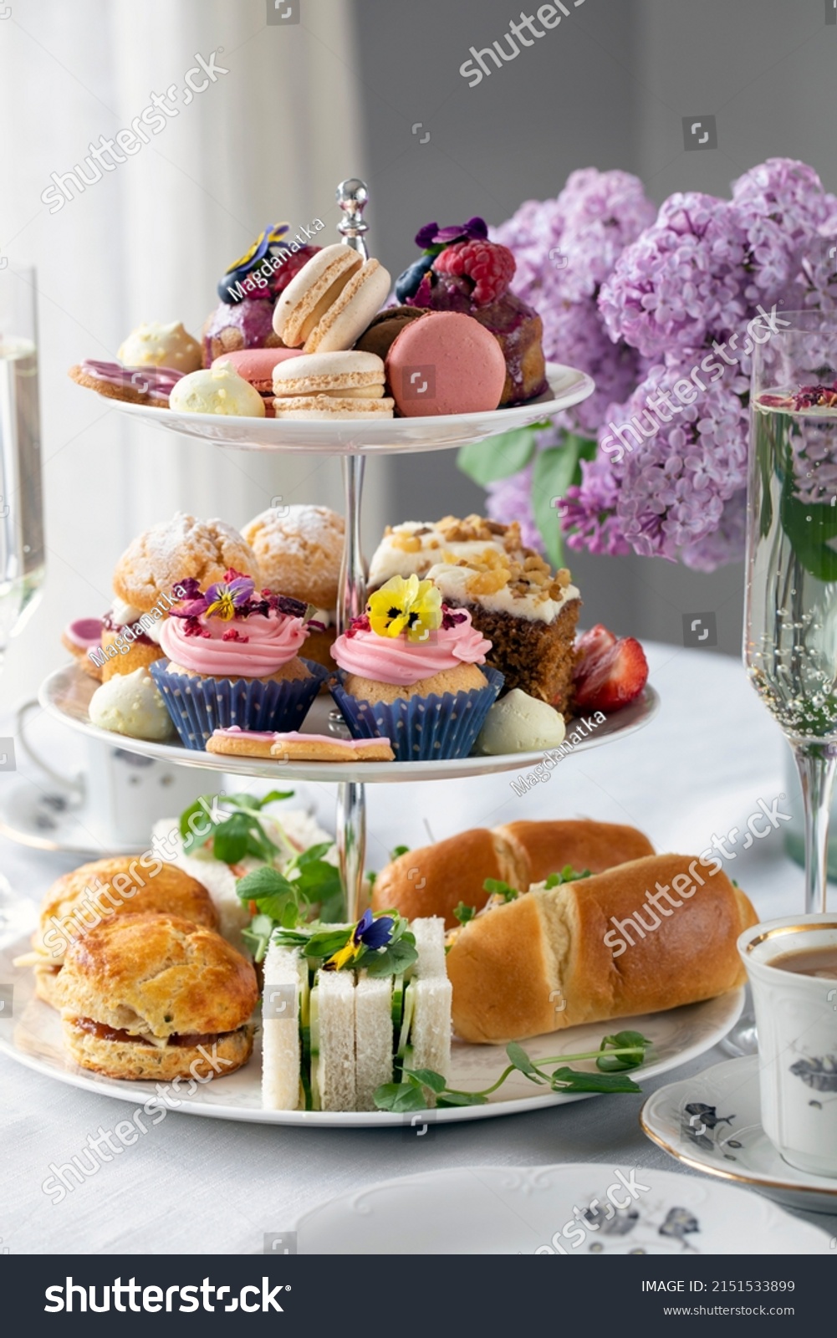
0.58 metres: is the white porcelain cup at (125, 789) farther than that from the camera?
Yes.
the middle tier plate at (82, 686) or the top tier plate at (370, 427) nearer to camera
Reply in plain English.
That would be the top tier plate.
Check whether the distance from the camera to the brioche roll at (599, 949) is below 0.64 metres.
No.
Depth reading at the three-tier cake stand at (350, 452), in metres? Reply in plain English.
0.843 metres.
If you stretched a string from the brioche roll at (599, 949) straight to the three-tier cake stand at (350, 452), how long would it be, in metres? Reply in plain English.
~0.207 metres
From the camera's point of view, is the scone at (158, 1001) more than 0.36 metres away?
Yes.
